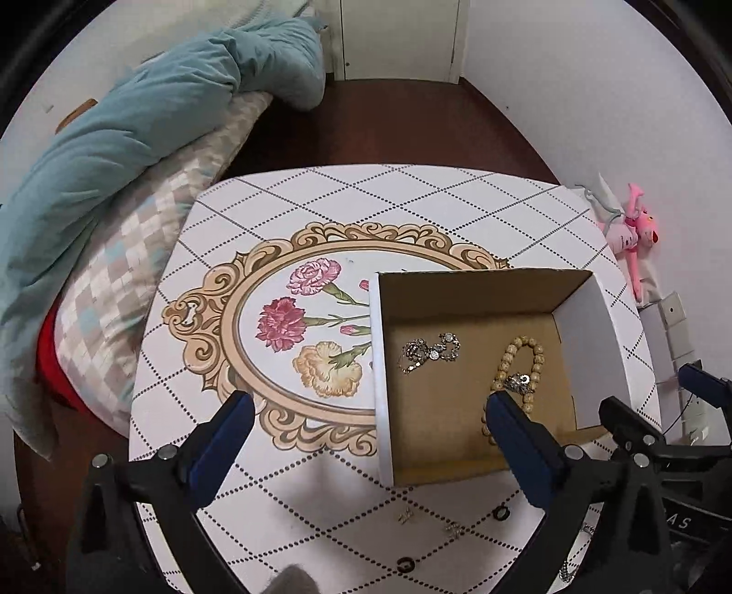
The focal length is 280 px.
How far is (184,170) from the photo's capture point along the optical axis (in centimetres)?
32.0

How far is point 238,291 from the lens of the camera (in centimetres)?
23.9

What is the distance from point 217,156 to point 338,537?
1.763 ft

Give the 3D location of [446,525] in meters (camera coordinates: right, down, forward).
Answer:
(0.056, 0.156, 0.153)

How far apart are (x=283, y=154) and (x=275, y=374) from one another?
1.157 m

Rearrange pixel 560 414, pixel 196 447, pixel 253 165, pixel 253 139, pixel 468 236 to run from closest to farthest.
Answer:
1. pixel 196 447
2. pixel 560 414
3. pixel 468 236
4. pixel 253 165
5. pixel 253 139

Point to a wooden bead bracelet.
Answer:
[522,357]

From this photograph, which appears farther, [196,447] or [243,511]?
[243,511]

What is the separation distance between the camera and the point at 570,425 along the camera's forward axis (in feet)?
0.588

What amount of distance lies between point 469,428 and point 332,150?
1.183 meters

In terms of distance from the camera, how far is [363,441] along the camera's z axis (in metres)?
0.184

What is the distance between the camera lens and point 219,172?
385mm

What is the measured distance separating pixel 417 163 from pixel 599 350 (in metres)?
1.055

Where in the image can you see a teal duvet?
(115, 151)

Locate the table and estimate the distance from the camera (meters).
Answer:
(293, 503), 0.162 meters

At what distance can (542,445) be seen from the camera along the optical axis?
6.7 cm

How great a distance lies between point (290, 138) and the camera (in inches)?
44.00

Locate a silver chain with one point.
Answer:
(430, 351)

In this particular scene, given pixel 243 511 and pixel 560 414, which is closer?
pixel 243 511

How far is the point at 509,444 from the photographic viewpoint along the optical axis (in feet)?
0.274

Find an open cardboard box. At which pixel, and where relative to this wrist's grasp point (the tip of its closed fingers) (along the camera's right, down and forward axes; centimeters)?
[590, 338], offset (17.6, -1.2, 4.0)

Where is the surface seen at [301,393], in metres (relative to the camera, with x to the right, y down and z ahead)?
(-0.050, 0.062, 0.200)
